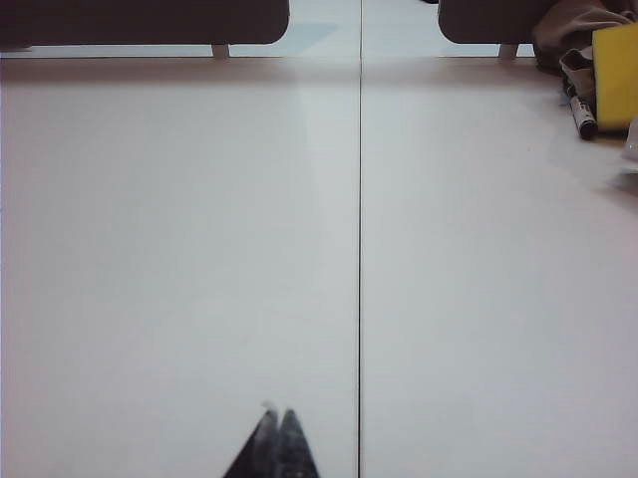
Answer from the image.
depth from camera for the spot at pixel (293, 40)
Options: 72.6 cm | 34.7 cm
Answer: 72.6 cm
What distance is the marker at (580, 114) from the camera at?
Options: 31.8 cm | 45.5 cm
Answer: 45.5 cm
From where the camera is, is the spot at pixel (220, 331) the more distant one compared to the spot at pixel (602, 192)?
Options: No | Yes
Answer: No
